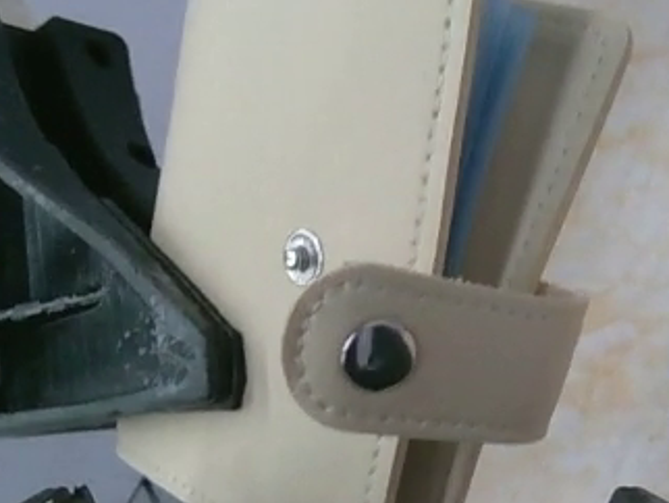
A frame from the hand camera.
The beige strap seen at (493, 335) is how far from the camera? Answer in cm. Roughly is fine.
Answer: It's about 12 cm away.
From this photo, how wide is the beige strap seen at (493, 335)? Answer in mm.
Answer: About 21 mm.
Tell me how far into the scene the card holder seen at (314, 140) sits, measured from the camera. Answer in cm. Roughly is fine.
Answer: Estimated at 14 cm.
